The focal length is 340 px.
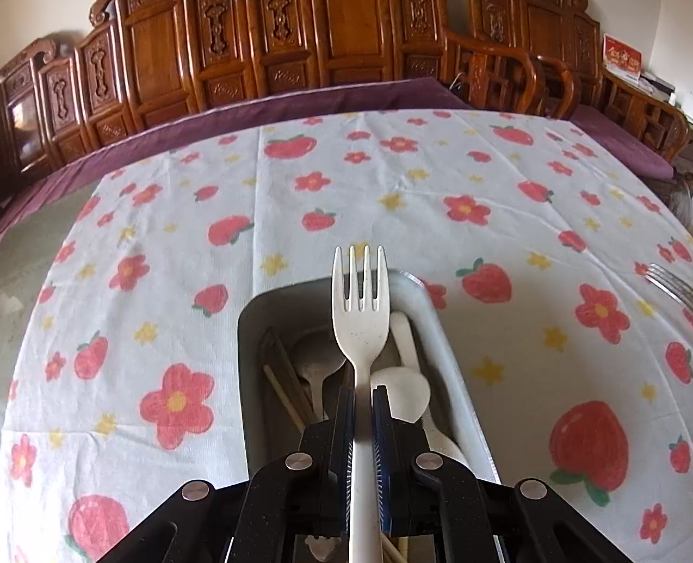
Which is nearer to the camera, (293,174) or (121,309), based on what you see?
(121,309)

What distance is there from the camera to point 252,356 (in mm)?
211

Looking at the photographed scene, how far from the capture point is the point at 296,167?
42.7 centimetres

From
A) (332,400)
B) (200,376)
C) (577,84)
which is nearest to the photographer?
(332,400)

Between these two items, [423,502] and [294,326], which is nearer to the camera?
[423,502]

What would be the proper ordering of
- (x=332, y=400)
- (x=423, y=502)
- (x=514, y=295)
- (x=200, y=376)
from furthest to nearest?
1. (x=514, y=295)
2. (x=200, y=376)
3. (x=332, y=400)
4. (x=423, y=502)

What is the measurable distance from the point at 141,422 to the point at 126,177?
0.472 m

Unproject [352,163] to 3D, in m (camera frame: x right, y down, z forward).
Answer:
(0.007, -0.157, 0.426)

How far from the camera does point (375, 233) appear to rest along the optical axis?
33.1 cm

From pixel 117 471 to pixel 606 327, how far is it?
439mm

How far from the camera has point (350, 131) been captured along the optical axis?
50.0 centimetres

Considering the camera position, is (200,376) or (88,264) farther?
(88,264)

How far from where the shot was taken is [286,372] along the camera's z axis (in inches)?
9.17

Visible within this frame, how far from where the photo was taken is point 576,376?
0.214 m

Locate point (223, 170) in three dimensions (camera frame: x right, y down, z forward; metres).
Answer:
(-0.177, -0.163, 0.444)

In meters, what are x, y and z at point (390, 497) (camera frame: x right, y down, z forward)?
(0.010, 0.051, 0.067)

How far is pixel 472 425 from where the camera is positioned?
0.156 meters

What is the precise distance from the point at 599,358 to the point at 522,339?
0.080 meters

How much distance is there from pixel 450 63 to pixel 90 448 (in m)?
1.350

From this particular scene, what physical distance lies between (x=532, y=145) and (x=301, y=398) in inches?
21.38

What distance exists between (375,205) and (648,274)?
0.347 meters

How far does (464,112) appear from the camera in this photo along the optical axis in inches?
22.35

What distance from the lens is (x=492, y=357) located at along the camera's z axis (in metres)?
0.234
